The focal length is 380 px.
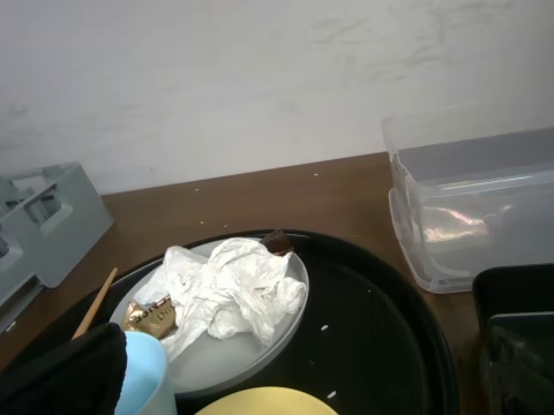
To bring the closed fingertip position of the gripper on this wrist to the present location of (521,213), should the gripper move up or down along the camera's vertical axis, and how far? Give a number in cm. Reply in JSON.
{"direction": "up", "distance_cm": 3.0}

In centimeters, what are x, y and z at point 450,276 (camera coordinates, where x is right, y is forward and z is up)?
(15.2, 31.8, -6.0)

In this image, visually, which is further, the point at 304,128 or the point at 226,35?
the point at 304,128

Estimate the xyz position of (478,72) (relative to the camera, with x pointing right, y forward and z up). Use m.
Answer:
(0.291, 0.518, 0.196)

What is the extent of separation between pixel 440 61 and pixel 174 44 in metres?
0.39

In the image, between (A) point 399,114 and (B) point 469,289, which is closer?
(B) point 469,289

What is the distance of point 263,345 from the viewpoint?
1.021 ft

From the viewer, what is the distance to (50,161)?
0.69m

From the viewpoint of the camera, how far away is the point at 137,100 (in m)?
0.61

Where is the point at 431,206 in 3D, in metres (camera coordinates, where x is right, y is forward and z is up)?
(0.116, 0.275, 0.000)

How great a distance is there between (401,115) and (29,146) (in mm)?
639

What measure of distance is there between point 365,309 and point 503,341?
245 mm

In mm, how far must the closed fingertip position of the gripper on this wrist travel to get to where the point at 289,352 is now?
220

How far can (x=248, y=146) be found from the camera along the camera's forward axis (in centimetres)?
62.6

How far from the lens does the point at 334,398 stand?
0.26 metres

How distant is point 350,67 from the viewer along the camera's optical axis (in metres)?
0.54

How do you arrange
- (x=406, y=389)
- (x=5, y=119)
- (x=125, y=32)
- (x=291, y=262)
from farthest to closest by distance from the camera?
(x=5, y=119), (x=125, y=32), (x=291, y=262), (x=406, y=389)

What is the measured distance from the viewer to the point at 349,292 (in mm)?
340

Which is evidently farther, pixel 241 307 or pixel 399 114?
pixel 399 114

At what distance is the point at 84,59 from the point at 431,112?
0.54 meters

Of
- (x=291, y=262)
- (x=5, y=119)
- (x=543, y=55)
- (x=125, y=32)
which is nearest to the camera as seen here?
(x=291, y=262)

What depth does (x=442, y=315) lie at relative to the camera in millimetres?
296

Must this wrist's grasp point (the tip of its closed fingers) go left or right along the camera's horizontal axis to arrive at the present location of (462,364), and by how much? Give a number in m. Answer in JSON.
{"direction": "right", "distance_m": 0.124}

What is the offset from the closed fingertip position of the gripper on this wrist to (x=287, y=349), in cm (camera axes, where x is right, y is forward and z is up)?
(0.3, 20.7, -8.0)

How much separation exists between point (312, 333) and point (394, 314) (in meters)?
0.07

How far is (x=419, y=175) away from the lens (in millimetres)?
446

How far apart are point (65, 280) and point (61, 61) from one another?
0.35 m
